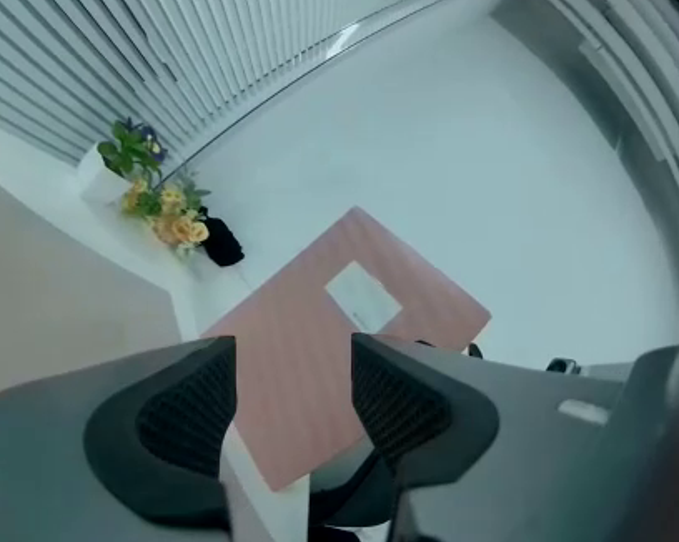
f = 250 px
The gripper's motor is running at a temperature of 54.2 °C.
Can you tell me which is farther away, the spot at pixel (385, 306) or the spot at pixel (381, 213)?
the spot at pixel (381, 213)
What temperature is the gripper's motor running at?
The gripper's motor is running at 54.2 °C.
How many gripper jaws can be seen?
Two gripper jaws can be seen.
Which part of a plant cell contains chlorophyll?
The chloroplasts
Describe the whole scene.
A wide-angle view looks past two dark gripper jaws at a pinkish-brown rectangular surface with a pale rectangle on it. Flowers and green leaves are at the left, close to a wall or covering of pale slats. A large pale, plain area fills much of the upper right.
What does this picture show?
A gripper with two dark jaws is held above a pinkish-brown flat surface with a pale rectangle on it, with flowers off to one side.
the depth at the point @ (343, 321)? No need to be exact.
0.31 m
